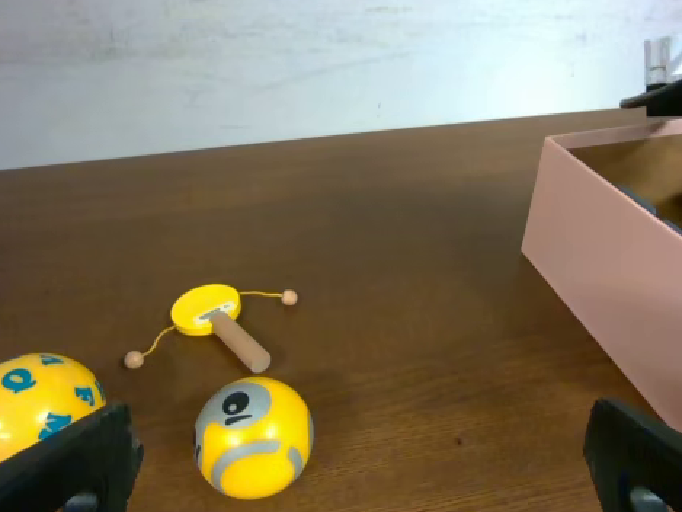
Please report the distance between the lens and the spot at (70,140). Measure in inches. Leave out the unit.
22.5
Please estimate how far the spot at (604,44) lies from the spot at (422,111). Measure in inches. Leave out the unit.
10.1
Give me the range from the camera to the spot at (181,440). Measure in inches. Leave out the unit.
10.8
